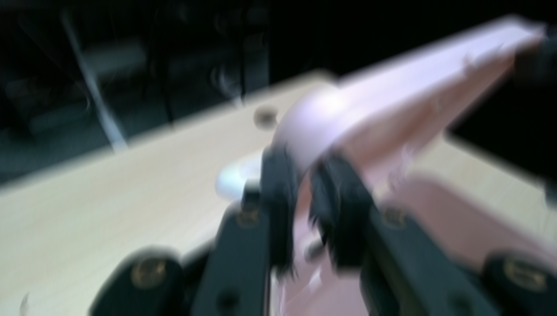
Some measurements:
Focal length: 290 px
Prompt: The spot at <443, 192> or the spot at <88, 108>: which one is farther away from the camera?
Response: That would be the spot at <88, 108>.

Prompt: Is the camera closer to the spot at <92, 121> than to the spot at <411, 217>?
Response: No

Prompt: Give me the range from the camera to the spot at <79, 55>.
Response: Somewhere near 1.357 metres.

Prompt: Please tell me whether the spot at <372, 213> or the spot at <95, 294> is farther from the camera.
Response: The spot at <95, 294> is deeper.

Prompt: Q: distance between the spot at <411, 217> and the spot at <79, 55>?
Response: Approximately 1.699 metres.

